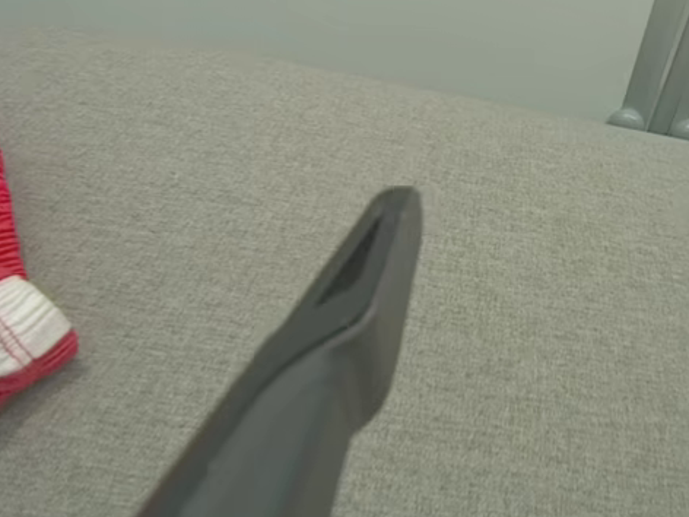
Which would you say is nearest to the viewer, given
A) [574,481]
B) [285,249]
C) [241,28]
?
[574,481]

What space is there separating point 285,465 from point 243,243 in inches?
8.37

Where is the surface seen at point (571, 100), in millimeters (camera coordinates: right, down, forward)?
(229, -162, 696)

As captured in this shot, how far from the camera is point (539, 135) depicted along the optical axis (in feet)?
1.230

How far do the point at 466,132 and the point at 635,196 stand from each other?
9.5 centimetres

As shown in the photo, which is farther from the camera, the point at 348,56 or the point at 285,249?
the point at 348,56

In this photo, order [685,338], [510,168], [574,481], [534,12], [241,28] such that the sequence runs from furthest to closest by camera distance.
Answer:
[241,28] > [534,12] > [510,168] > [685,338] > [574,481]

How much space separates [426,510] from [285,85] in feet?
0.859

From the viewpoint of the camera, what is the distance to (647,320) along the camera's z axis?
0.833 ft

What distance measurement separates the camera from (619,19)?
0.635 metres

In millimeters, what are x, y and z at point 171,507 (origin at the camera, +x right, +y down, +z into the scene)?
(-14, 21, 69)

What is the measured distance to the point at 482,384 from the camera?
23.1 centimetres

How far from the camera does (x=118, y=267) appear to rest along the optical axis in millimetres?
269

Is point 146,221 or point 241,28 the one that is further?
point 241,28

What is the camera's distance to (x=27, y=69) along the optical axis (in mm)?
391

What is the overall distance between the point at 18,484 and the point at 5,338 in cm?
3.7

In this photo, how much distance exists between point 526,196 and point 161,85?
0.634 feet

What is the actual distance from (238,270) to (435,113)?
0.168 meters

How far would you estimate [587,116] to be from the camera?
703 mm

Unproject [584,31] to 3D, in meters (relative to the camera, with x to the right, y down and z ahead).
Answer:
(0.230, -0.222, 0.651)

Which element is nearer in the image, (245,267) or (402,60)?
(245,267)

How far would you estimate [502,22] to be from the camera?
0.666 m

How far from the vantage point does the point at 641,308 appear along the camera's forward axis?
0.849 ft
